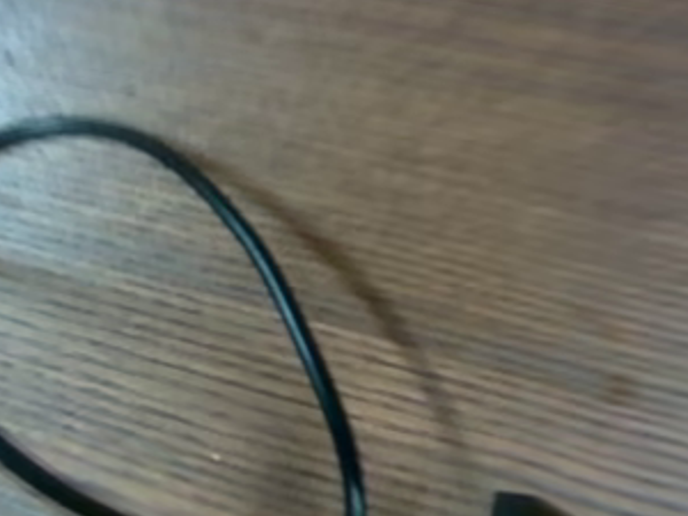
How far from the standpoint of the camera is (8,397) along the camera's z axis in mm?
148

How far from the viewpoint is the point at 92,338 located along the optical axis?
14.7 centimetres

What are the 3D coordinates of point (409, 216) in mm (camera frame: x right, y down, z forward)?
(11, -8, 143)

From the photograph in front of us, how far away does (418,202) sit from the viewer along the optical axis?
14.2 cm

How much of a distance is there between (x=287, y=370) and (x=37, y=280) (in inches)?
2.18

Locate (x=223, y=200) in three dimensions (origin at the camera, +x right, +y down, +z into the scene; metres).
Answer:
(-0.024, -0.011, 0.144)

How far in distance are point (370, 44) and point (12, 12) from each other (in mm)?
74

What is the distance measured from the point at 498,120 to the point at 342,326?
47 mm

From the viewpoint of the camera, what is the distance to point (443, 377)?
0.143 metres

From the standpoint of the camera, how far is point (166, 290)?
14.6cm

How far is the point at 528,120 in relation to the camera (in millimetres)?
141

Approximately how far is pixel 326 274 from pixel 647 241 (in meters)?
0.056

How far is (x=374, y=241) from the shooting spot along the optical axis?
0.470 ft

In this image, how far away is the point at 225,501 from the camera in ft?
0.480

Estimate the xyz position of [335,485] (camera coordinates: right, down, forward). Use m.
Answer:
(-0.002, 0.044, 0.145)

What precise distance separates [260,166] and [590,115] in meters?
0.059

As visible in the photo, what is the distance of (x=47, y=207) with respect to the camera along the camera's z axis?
147 mm

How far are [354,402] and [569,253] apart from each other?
4.7 cm
